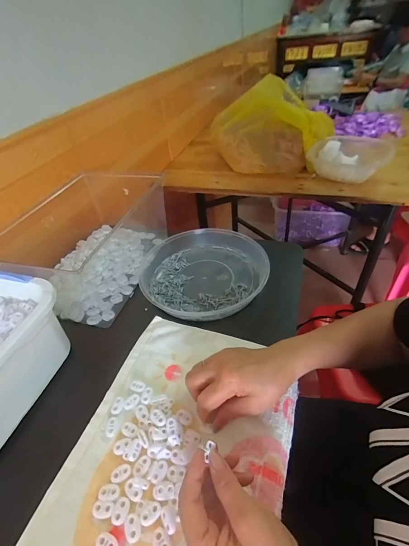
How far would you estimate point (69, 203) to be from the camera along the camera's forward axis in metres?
0.641

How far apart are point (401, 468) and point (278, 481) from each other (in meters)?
0.118

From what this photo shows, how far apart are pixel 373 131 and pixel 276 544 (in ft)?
4.178

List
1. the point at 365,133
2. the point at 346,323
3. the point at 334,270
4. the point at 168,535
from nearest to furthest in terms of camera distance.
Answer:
the point at 168,535, the point at 346,323, the point at 365,133, the point at 334,270

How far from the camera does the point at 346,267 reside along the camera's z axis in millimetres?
1774

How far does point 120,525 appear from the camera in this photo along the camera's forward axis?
10.95 inches

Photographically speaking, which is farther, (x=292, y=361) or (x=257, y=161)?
(x=257, y=161)

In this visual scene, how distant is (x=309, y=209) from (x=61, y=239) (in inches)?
56.50

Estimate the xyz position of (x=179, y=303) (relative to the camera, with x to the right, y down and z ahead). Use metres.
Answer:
(-0.044, 0.054, 0.495)

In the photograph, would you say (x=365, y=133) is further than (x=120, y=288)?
Yes

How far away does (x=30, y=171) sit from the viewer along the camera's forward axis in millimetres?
522

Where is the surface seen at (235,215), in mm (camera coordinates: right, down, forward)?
(200, -370, 1813)

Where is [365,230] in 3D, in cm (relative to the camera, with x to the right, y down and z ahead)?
(98.2, -25.7, 170.9)

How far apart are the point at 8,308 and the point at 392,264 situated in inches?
73.93

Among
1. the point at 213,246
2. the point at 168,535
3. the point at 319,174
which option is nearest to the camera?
the point at 168,535

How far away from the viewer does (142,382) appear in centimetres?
38.6

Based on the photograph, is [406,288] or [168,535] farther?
[406,288]

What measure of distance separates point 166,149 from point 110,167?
0.704ft

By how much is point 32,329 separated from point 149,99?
33.07 inches

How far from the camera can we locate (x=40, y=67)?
3.576 ft

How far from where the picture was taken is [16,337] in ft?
1.129

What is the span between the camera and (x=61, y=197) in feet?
2.034

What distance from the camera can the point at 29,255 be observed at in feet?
1.977
